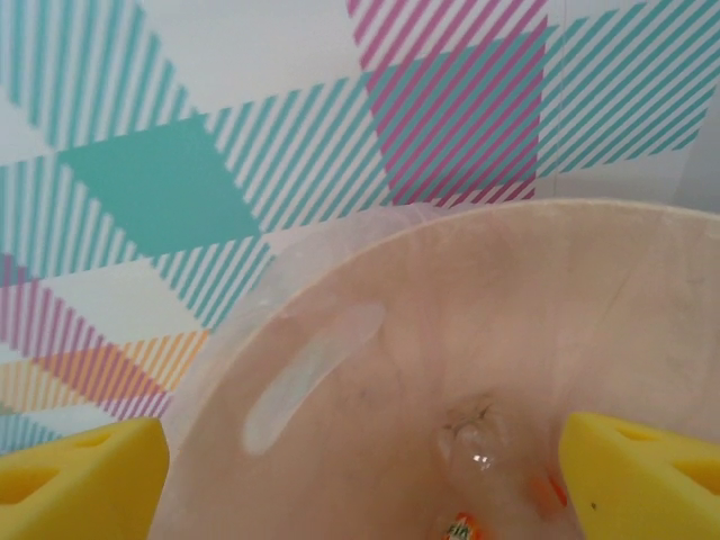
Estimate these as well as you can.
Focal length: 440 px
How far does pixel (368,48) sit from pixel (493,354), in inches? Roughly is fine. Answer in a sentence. The distance of pixel (493,354) from pixel (368,48) is about 7 inches.
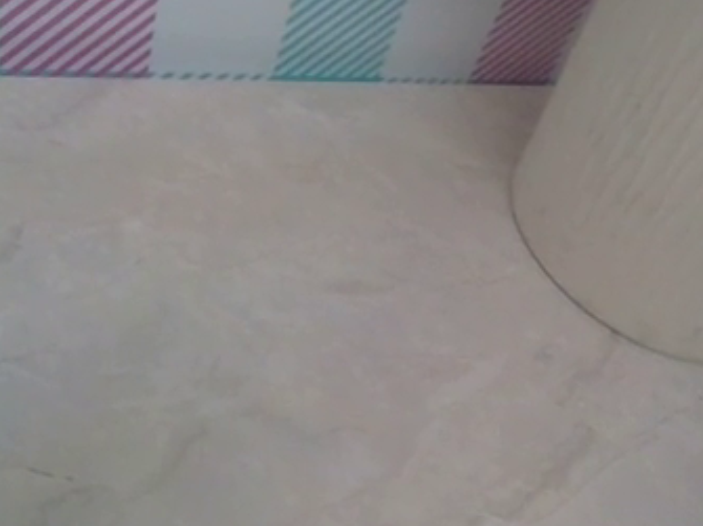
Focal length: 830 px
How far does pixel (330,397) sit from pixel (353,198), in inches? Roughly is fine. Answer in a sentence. The distance of pixel (353,198) from pixel (330,397) is about 6 inches.
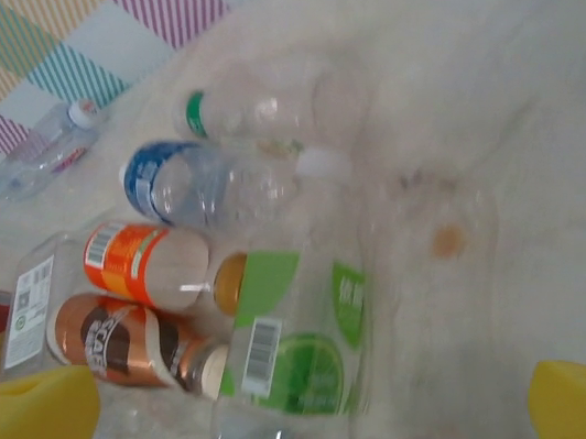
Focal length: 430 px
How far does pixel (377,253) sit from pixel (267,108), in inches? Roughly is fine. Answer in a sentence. The distance of pixel (267,108) from pixel (377,253) is about 5 inches.
